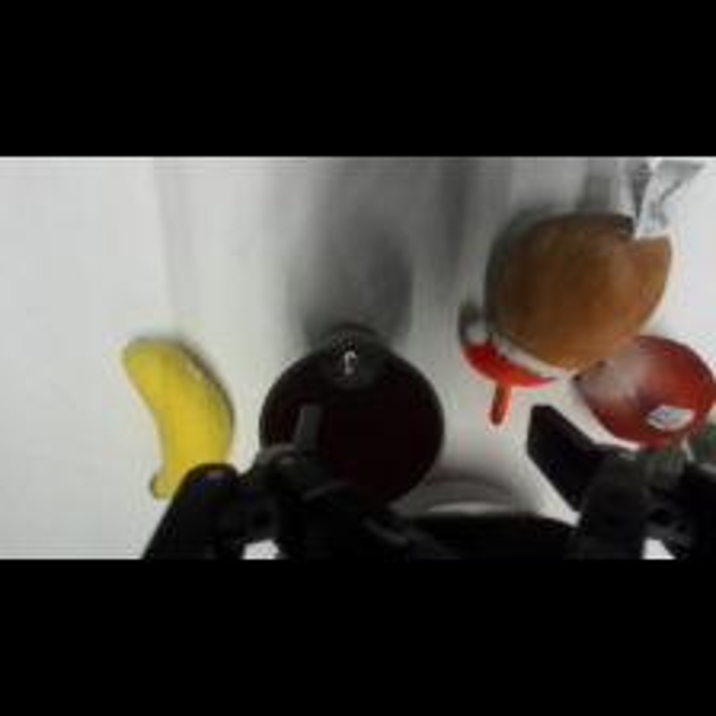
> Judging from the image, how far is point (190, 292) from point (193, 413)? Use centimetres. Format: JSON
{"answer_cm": 9.5}
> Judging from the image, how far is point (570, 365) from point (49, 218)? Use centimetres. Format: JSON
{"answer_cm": 38.5}
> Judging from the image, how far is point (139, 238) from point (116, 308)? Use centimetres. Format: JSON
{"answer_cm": 5.9}
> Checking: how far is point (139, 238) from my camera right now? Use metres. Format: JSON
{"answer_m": 0.291}
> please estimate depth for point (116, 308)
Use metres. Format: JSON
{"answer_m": 0.306}
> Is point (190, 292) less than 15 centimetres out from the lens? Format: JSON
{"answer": false}
